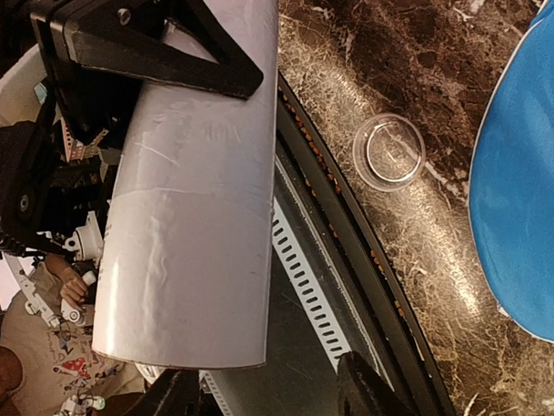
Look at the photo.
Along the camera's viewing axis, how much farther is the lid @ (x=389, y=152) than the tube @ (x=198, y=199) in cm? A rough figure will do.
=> 16 centimeters.
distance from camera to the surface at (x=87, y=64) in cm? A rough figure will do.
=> 10 centimeters.
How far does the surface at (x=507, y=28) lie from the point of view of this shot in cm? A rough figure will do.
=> 17 centimeters.
